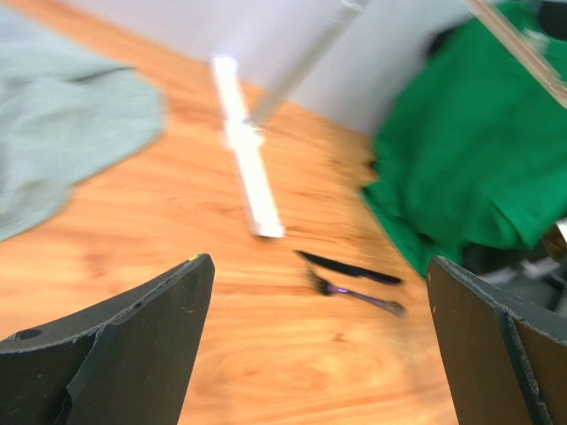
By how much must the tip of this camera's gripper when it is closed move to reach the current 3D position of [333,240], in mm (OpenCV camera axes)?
(64, 23, 436)

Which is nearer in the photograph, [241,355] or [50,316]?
[50,316]

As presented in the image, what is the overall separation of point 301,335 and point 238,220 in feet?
0.53

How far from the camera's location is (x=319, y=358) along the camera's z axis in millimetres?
434

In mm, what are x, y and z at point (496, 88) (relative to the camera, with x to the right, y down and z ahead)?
(333, -194, 568)

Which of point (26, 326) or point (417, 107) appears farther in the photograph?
point (417, 107)

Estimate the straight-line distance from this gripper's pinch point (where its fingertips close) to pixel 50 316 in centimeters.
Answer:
26.6

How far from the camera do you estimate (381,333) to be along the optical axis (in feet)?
1.69

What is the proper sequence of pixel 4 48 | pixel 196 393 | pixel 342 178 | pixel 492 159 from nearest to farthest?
1. pixel 196 393
2. pixel 4 48
3. pixel 492 159
4. pixel 342 178

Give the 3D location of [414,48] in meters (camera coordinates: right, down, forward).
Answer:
(0.262, -0.329, 0.744)

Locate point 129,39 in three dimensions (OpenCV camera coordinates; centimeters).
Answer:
(-23.0, -26.1, 60.1)

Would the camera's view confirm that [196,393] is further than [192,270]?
Yes

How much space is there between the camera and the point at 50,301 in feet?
1.06

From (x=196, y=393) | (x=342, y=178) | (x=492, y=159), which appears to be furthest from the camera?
(x=342, y=178)

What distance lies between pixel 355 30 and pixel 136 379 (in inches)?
28.64

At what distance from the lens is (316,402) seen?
39.7 cm

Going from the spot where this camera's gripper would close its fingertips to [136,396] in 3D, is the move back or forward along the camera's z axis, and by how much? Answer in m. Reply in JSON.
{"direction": "back", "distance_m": 0.056}

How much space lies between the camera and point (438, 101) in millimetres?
670

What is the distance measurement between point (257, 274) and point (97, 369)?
0.39 m

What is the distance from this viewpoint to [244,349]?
0.39 metres

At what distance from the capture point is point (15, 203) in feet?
1.17

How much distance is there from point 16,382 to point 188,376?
7.6cm

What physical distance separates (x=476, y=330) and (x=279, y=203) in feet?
1.54

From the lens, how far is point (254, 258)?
472 millimetres

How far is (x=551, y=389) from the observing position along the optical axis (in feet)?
0.21

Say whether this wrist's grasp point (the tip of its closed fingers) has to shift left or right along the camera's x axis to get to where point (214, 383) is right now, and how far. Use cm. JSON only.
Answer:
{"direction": "left", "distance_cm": 7.6}

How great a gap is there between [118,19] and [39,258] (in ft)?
1.40
